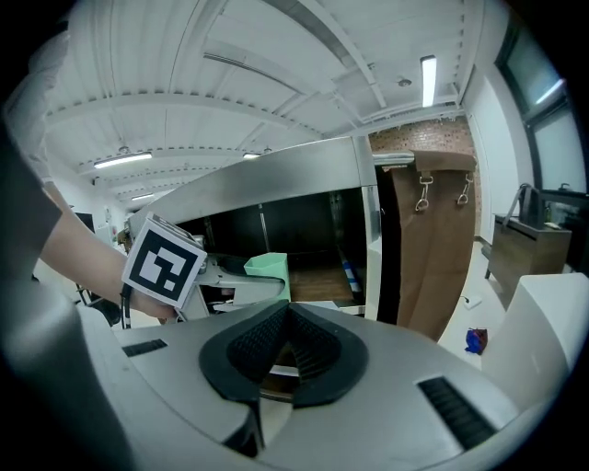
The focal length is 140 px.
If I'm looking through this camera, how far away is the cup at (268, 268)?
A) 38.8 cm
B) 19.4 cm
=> B) 19.4 cm
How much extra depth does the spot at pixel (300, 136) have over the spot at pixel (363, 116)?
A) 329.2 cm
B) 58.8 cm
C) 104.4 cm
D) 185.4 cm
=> C) 104.4 cm
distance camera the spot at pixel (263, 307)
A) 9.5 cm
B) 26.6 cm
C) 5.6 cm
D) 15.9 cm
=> A) 9.5 cm
